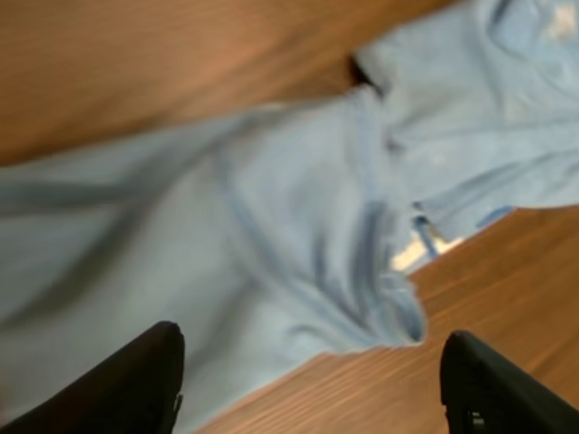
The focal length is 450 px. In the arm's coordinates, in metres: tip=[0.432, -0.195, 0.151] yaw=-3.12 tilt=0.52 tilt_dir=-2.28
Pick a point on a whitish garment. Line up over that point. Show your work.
Whitish garment: at (222, 226)
Where the gripper would land: (211, 227)
Gap right in the image ~ 0.005 m
Gap up in the image ~ 0.001 m
Image right, in the arm's axes = (cos(yaw), sin(yaw)) = (cos(-3.12), sin(-3.12)) = (-1.000, -0.022)
Image up, in the arm's axes = (-sin(yaw), cos(yaw)) = (0.022, -1.000)
Move = gap right * image right + gap up * image up = 0.005 * (-1.000, -0.022) + 0.001 * (0.022, -1.000) = (-0.005, -0.001) m
New position = tip + move = (0.432, -0.195) + (-0.005, -0.001) = (0.427, -0.196) m
Distance to move = sqrt((-0.005)**2 + (-0.001)**2) = 0.005 m
Lined up to begin with (within 0.02 m)? 0.005 < 0.02, so yes
